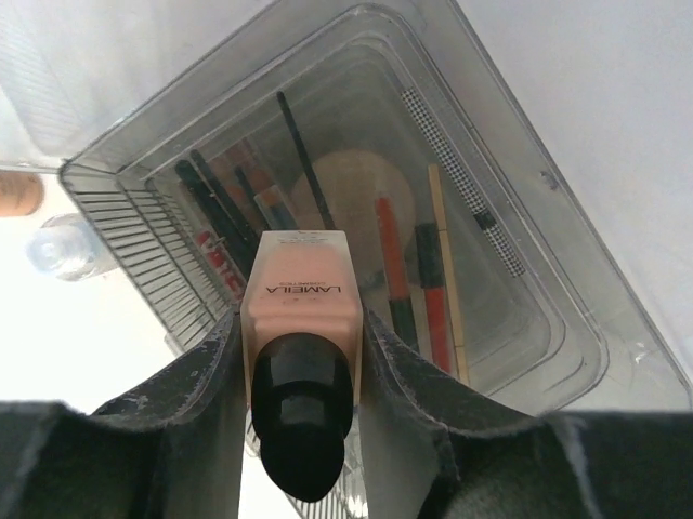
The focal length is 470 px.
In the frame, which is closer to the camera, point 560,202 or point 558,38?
point 560,202

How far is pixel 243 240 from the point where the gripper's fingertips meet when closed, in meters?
0.153

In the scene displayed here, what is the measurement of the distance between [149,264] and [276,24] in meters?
0.206

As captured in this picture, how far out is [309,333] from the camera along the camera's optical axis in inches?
4.58

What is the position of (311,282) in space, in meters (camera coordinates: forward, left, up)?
(0.136, 0.010, -0.007)

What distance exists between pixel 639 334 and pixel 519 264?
0.140 m

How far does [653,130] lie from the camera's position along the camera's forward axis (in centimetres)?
34.6

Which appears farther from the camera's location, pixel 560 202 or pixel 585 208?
pixel 585 208

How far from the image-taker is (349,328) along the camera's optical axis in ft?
0.400

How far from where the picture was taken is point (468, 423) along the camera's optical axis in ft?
0.220

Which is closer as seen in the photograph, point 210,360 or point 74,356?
point 210,360

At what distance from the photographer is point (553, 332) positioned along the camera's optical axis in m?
0.310

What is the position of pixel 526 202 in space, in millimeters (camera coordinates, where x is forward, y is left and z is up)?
(302, -113, 36)

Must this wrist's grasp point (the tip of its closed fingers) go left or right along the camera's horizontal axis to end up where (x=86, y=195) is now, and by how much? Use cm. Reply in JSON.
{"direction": "left", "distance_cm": 10.6}

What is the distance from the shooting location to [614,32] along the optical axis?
0.337 meters

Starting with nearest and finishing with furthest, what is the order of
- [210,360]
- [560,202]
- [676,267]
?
[210,360], [560,202], [676,267]

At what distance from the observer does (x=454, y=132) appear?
0.303m

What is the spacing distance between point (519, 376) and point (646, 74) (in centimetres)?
23.1

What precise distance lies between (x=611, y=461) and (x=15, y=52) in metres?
0.437

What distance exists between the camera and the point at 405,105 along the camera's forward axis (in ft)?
1.010

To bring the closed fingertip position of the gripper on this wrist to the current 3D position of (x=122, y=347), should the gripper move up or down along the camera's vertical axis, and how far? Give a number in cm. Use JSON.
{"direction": "down", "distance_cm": 5.5}

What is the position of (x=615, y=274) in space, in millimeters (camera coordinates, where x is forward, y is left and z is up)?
(306, -169, -9)

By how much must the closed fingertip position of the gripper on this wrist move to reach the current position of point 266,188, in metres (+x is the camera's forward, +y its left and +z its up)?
(0.144, 0.037, 0.062)

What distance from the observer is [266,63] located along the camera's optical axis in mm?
333

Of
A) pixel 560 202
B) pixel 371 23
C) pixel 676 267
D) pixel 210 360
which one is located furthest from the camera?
pixel 676 267

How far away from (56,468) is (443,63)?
1.157 ft

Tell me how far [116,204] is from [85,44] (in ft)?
0.615
